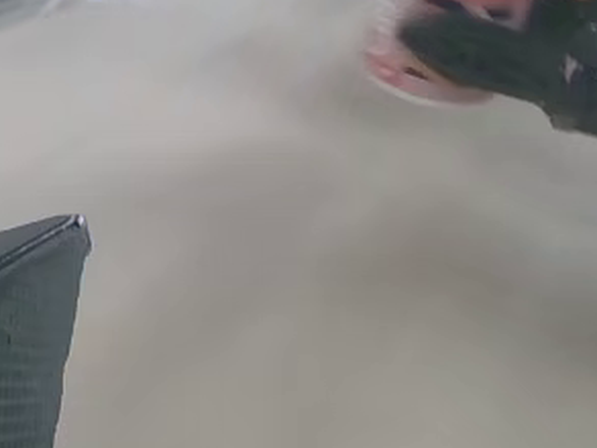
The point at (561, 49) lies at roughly 13.8 inches from the camera.
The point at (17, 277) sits 3.1 inches from the camera.
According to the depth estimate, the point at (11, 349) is 3.0 inches from the camera.
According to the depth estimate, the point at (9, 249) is 3.2 inches from the camera.
